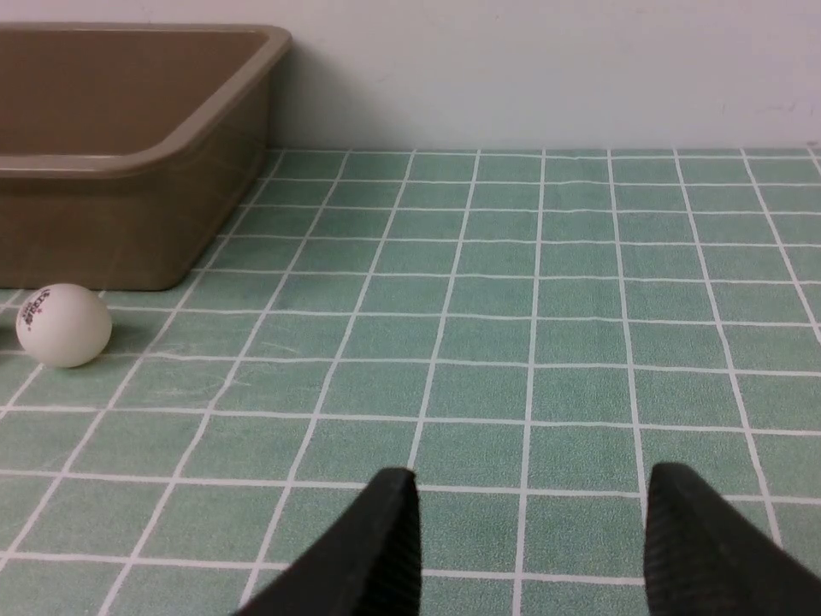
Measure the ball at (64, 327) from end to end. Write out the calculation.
True size ≈ 4.0 cm
Endpoints: (64, 283), (64, 367)
Apparent size = 367 − 283 = 84 px
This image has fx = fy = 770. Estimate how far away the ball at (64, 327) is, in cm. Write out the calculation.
Depth = focal length × true size / apparent size = 770 × 4.0 / 84 = 36.7 cm
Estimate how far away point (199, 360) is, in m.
0.388
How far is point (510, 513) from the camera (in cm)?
30.6
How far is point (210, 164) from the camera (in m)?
0.442
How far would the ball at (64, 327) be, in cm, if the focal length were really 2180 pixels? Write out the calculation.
Depth = focal length × true size / apparent size = 2180 × 4.0 / 84 = 103.8 cm
